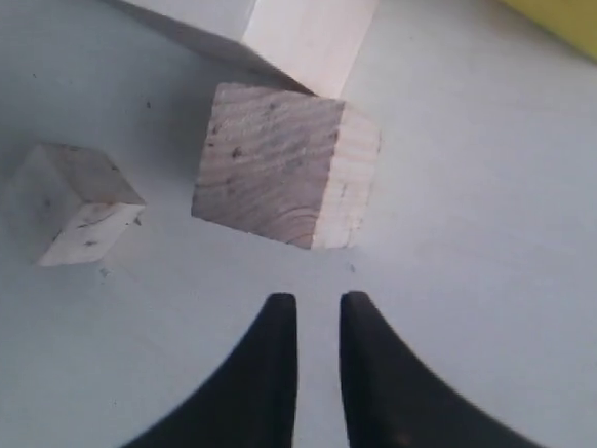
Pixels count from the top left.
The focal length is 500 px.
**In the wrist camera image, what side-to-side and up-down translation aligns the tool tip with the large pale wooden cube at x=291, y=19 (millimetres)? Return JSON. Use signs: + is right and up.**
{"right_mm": -7, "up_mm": 68}

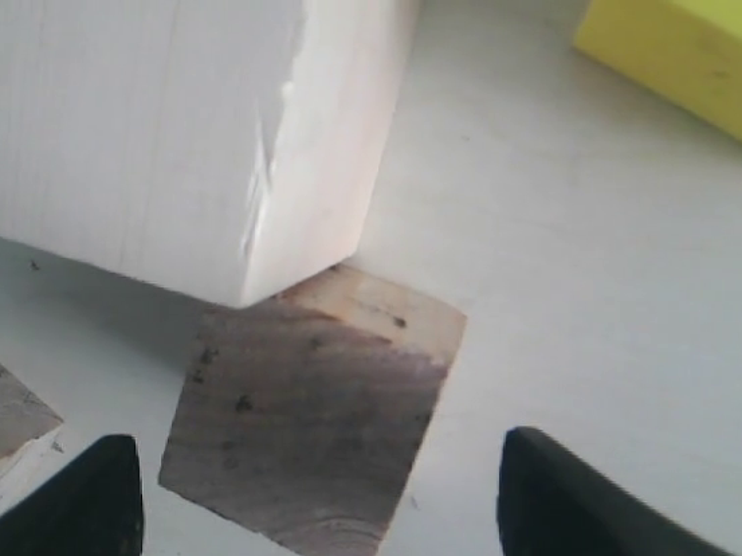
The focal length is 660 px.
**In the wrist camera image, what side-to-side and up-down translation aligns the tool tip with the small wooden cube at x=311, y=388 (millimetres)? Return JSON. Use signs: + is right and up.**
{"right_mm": -1, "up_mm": 13}

